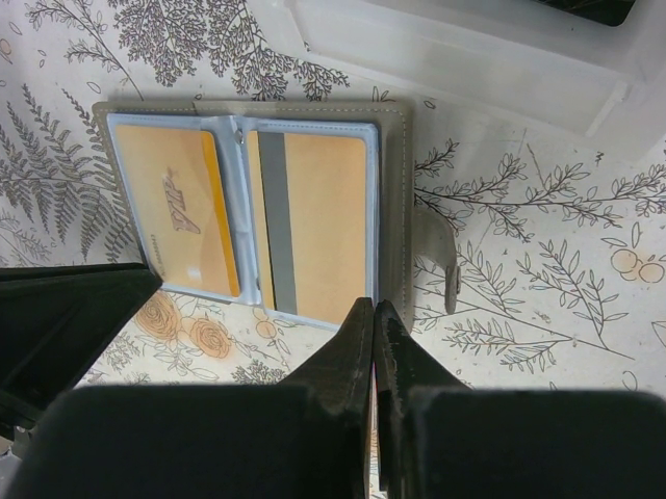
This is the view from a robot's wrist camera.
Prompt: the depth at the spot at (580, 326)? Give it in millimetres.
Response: 173 mm

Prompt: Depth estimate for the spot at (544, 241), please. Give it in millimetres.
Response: 167 mm

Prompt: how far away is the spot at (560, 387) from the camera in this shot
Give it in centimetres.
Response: 18.6 cm

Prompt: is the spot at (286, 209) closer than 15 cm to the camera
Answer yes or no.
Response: No

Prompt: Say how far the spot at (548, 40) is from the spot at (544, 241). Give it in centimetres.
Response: 7.2 cm

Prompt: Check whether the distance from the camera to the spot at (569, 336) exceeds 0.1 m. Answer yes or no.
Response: Yes

